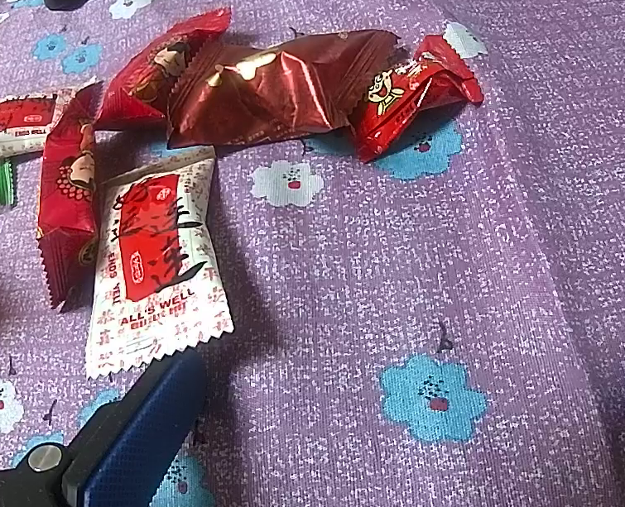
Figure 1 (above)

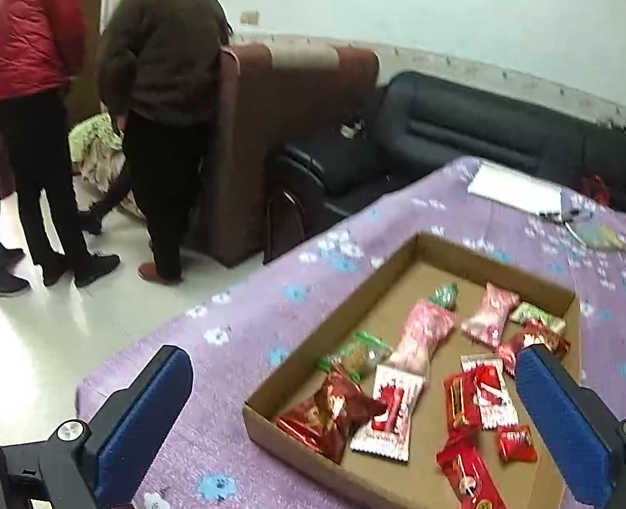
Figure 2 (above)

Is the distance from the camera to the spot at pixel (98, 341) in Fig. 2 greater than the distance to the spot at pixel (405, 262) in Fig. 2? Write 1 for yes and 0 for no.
1

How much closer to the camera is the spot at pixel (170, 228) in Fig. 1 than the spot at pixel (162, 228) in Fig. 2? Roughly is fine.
124 cm

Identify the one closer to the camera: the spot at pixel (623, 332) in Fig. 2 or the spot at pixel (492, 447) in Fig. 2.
the spot at pixel (492, 447) in Fig. 2

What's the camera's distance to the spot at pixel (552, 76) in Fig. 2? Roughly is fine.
about 135 cm

